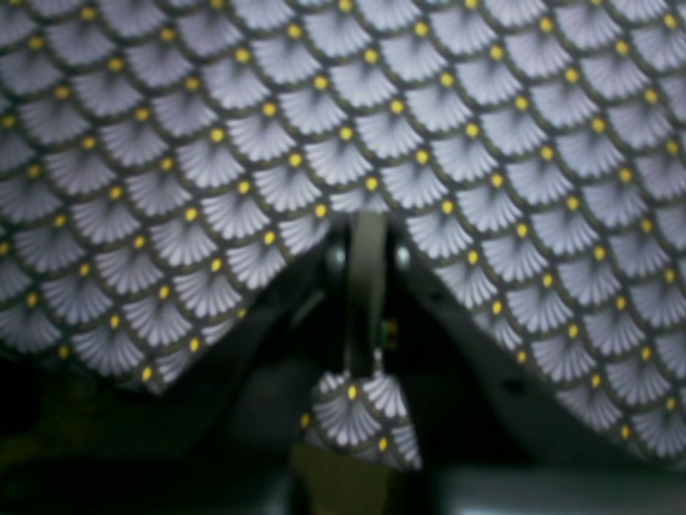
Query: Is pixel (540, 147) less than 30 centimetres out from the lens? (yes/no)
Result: Yes.
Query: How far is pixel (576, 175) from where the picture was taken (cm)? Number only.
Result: 19.0
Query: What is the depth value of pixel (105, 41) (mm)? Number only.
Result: 192
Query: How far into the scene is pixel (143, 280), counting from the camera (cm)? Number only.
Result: 19.0
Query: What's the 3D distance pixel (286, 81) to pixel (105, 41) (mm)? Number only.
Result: 89
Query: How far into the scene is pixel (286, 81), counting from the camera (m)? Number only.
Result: 0.192
